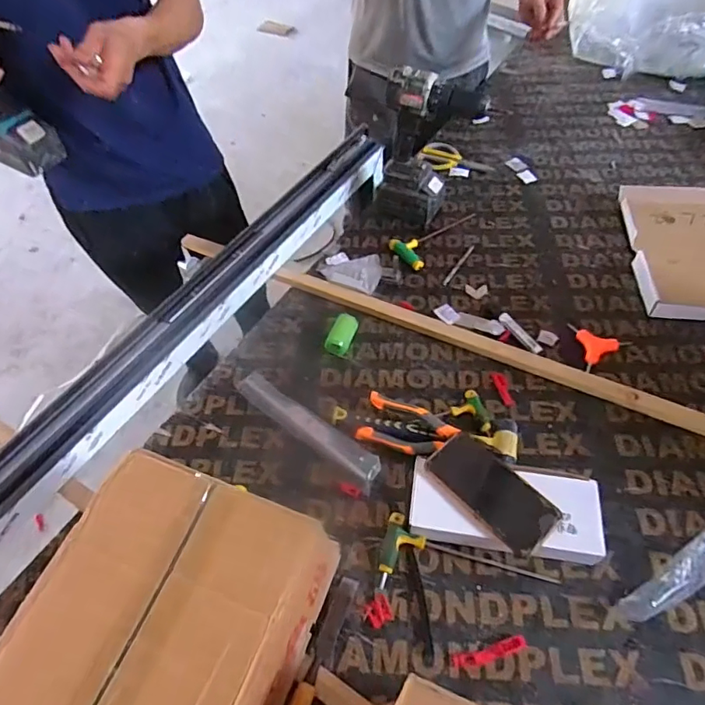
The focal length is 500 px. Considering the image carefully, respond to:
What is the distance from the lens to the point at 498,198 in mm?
1057

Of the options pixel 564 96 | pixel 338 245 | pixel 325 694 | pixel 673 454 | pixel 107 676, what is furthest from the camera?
pixel 564 96

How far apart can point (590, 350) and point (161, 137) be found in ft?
2.897

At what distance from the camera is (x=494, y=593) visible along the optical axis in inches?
23.33

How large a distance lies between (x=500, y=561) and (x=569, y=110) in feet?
3.708

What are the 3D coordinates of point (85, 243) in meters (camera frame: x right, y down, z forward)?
(-0.589, -0.241, 1.109)

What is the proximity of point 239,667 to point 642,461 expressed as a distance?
1.880 feet

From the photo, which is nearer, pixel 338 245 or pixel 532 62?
pixel 338 245

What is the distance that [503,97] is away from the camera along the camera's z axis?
1296 mm

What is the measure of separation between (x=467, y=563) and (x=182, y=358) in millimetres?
505

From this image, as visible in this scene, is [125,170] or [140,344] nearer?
[140,344]

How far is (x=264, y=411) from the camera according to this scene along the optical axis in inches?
29.71

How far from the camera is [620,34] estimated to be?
1367 mm

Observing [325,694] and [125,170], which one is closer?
[325,694]

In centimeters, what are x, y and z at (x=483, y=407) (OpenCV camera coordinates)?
(19.1, 8.0, 73.5)

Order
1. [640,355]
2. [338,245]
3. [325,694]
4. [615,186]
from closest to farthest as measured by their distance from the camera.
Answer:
[325,694]
[640,355]
[338,245]
[615,186]

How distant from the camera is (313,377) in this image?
791 millimetres

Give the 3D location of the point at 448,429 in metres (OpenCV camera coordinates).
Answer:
(0.131, 0.106, 0.686)

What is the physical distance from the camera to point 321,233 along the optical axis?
3.147 ft

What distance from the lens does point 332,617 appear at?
1.878ft

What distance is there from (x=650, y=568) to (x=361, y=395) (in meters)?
0.427

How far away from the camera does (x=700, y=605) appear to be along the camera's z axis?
58.1 centimetres

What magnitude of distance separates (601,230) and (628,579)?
0.654 m
